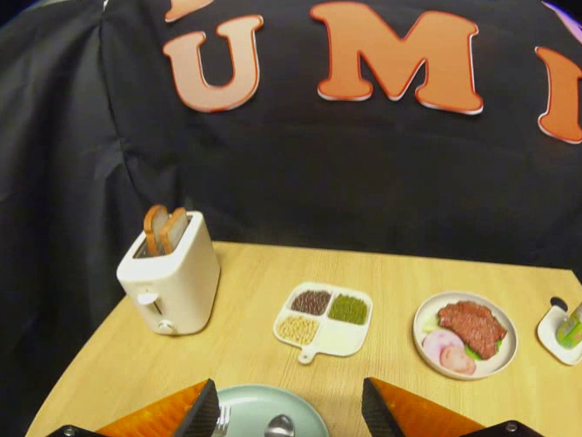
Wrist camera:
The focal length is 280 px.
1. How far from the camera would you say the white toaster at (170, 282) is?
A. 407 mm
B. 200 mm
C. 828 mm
A.
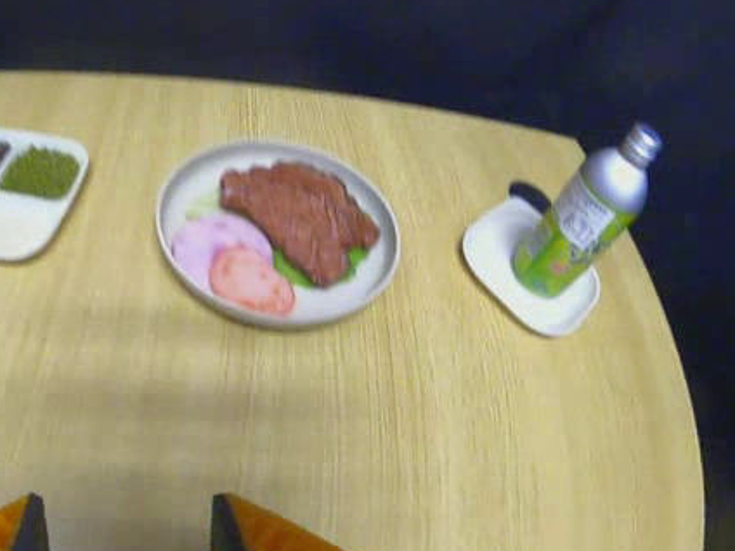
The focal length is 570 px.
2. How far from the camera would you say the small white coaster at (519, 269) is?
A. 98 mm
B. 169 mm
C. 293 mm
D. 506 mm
D.
